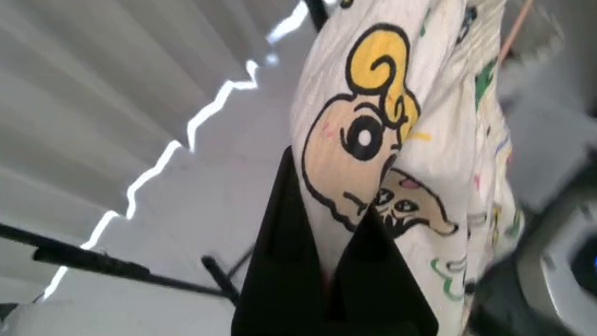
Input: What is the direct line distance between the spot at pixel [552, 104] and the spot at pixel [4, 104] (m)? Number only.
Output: 1.7
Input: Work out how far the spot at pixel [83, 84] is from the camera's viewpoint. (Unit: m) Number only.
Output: 1.2
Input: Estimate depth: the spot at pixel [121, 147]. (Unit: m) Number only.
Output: 1.4
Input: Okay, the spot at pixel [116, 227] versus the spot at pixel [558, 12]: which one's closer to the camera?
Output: spot at pixel [558, 12]
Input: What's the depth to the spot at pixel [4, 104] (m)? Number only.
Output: 1.0
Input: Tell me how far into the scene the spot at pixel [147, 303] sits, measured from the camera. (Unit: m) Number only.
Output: 1.3
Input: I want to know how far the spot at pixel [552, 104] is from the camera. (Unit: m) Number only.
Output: 1.2
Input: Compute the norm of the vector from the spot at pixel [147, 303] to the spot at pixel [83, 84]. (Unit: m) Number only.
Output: 0.8
